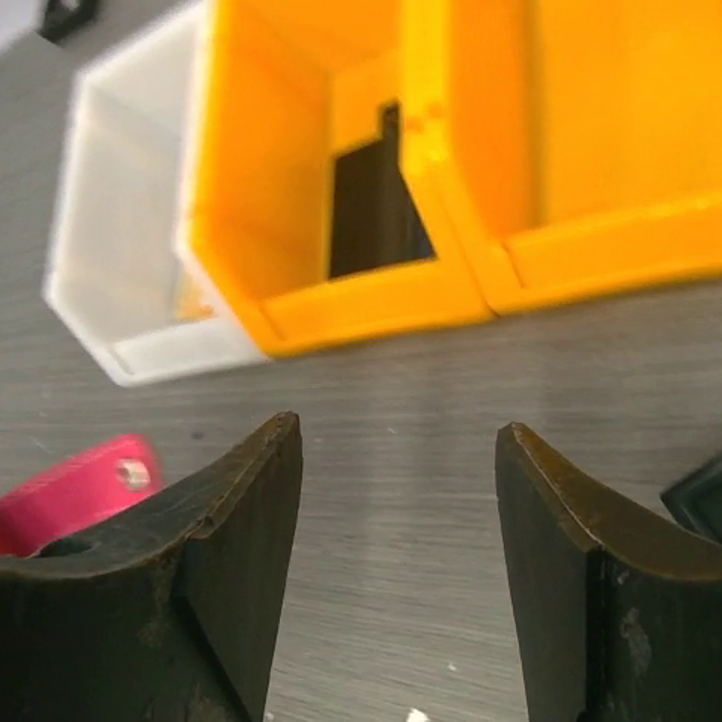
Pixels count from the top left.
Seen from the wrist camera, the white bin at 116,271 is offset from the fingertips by 17 cm left.
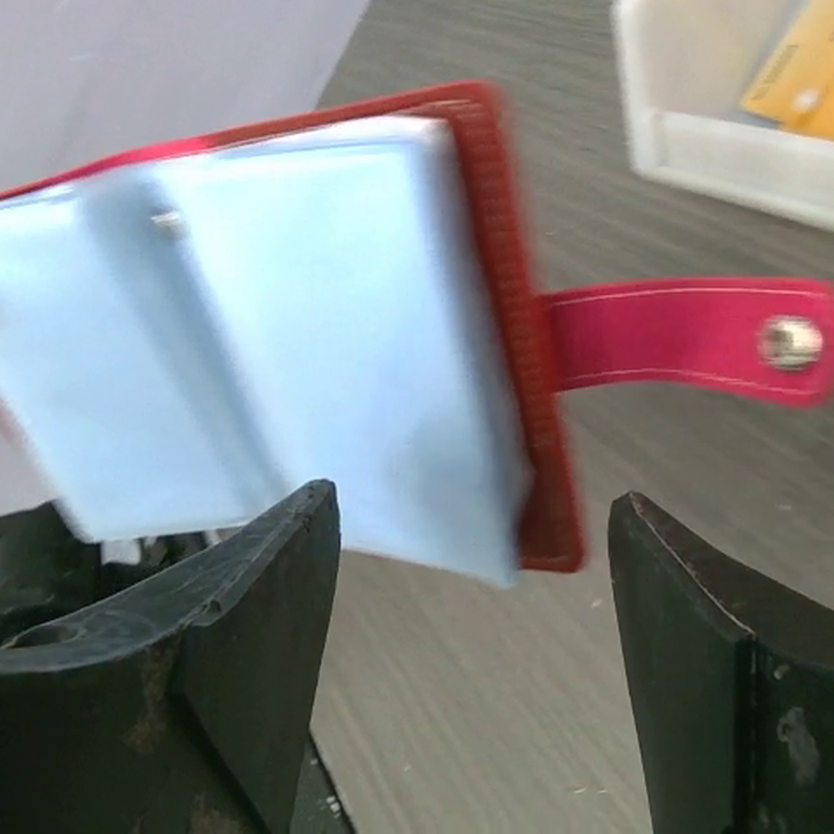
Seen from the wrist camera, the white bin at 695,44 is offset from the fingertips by 8 cm right.
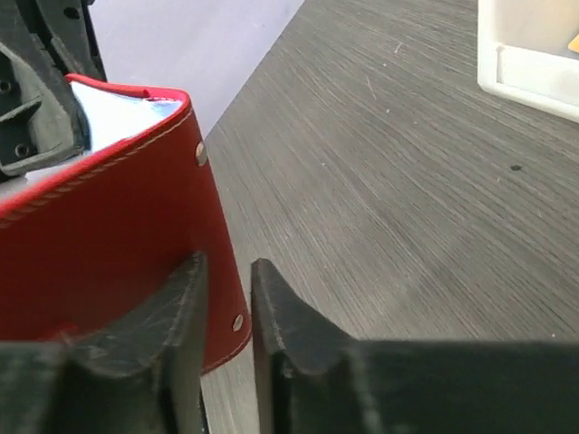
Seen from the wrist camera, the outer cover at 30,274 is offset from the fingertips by 4 cm left.
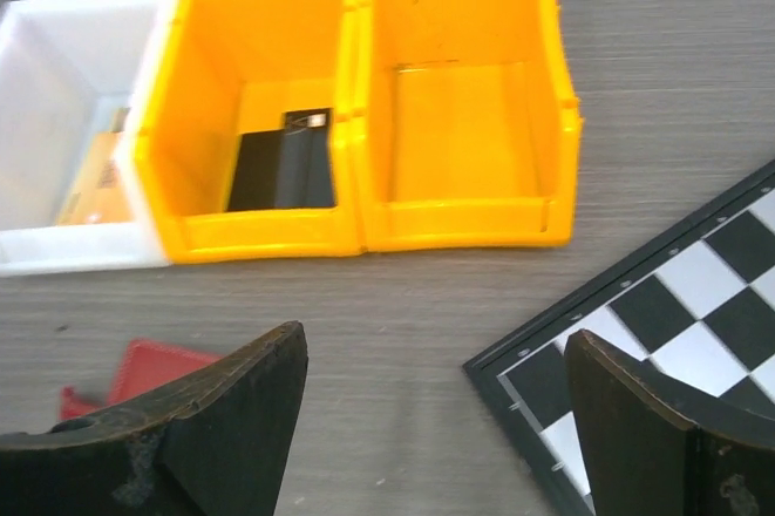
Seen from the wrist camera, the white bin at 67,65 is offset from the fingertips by 27 cm left.
